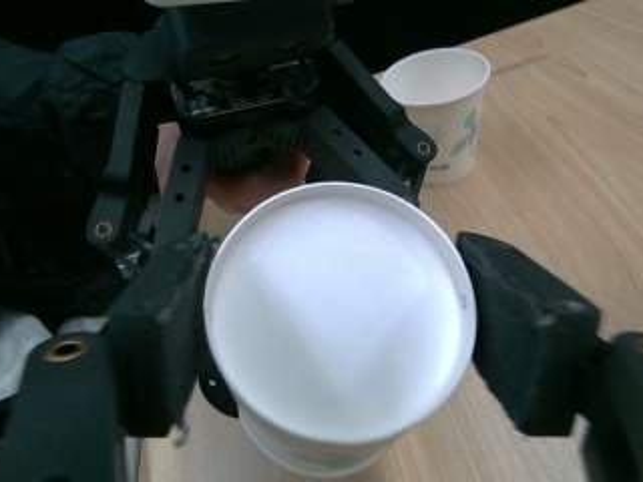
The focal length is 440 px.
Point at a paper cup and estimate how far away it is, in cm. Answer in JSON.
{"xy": [340, 304], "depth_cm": 8.2}
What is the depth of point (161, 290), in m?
0.073
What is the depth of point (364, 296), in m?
0.089
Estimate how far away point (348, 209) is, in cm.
9.6
